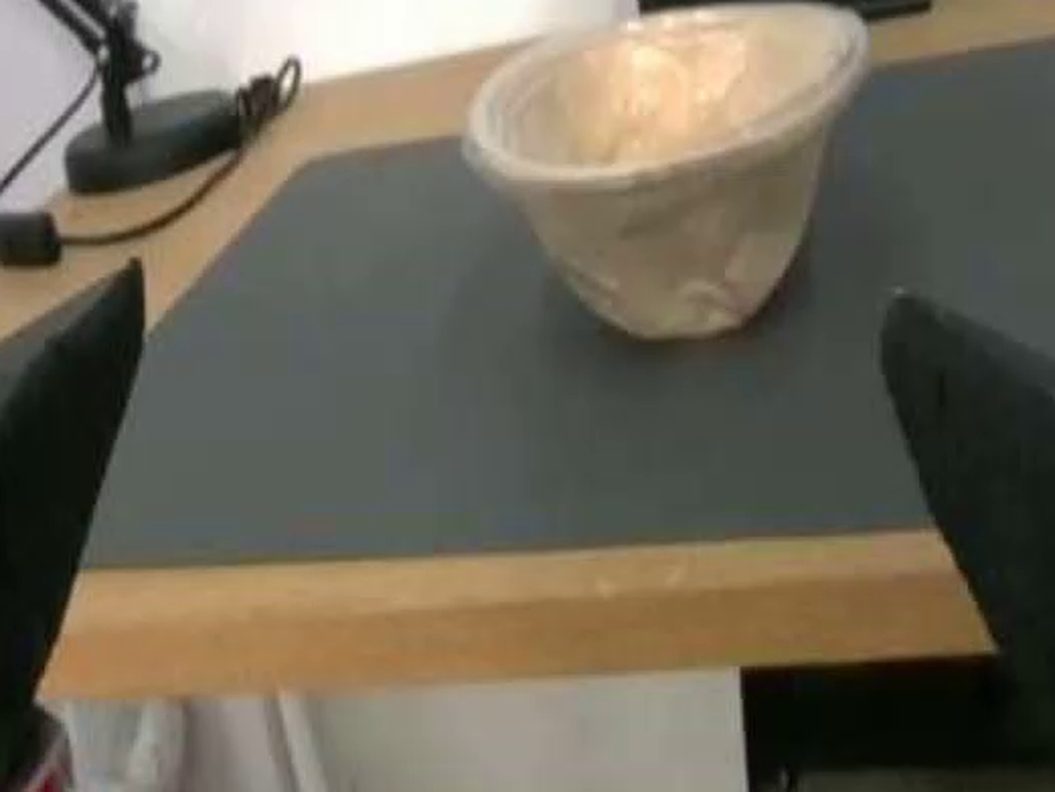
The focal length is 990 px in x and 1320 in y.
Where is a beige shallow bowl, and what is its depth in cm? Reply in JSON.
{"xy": [679, 106], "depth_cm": 45.3}
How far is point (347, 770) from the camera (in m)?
1.221
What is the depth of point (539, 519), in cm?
31.2
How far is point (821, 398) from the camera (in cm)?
32.6
